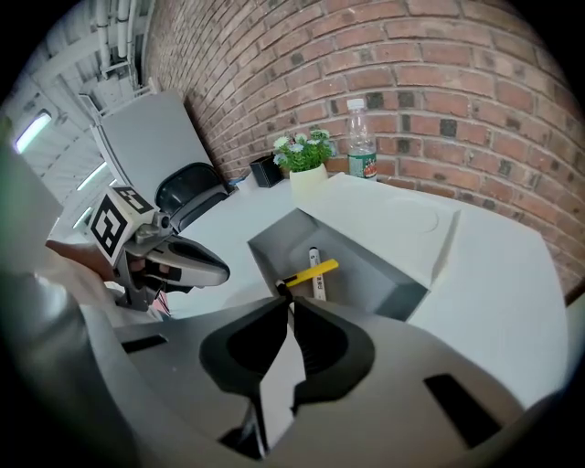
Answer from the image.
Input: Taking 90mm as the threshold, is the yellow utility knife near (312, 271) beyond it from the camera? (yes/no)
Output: Yes.
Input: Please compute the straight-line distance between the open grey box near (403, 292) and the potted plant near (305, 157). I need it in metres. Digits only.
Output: 0.380
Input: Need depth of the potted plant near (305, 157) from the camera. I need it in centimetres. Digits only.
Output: 36.5
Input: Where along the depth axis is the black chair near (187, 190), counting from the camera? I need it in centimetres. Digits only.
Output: 68.5
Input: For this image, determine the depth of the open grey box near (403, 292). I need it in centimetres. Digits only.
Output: 14.2
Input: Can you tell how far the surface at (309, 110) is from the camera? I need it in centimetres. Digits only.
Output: 34.1
